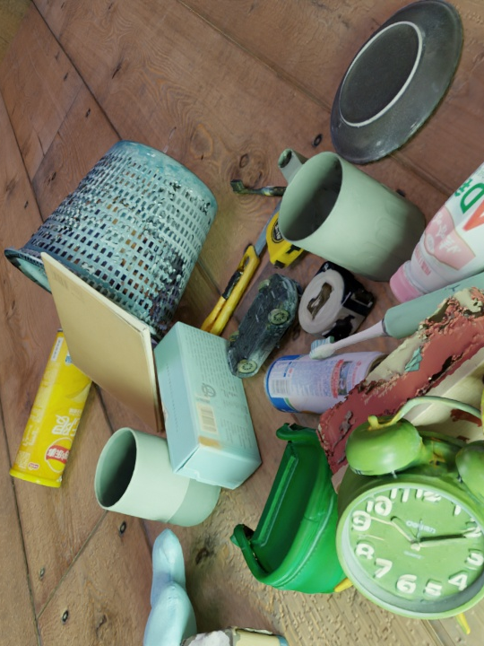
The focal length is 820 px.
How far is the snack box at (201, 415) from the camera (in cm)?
84.2
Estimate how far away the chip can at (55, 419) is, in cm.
115.0
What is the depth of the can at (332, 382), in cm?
70.5
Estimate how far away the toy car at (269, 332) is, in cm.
83.7
